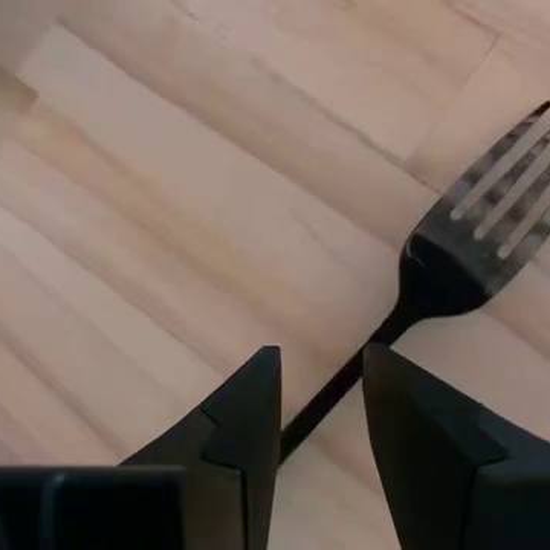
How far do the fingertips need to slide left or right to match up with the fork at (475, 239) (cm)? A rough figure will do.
Right by 4 cm
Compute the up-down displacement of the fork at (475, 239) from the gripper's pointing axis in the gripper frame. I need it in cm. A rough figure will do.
Up by 2 cm
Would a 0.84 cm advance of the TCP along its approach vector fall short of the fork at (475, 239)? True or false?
True
